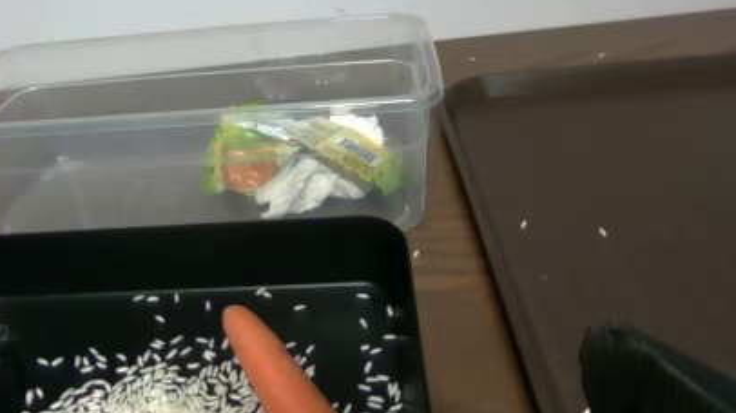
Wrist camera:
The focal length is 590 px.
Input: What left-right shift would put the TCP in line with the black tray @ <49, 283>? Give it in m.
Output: Left by 0.151 meters
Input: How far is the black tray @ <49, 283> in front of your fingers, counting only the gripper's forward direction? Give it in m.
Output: 0.204 meters
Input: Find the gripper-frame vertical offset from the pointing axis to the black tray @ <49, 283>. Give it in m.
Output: Down by 0.154 meters
